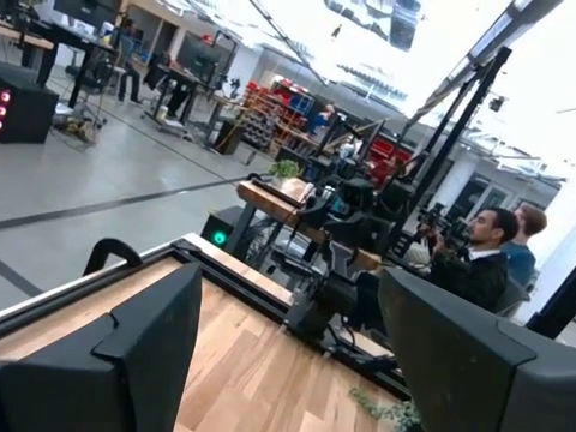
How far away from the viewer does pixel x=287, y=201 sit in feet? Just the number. 6.7
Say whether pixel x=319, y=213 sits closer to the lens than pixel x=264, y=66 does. Yes
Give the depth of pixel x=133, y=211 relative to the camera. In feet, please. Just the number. 9.9
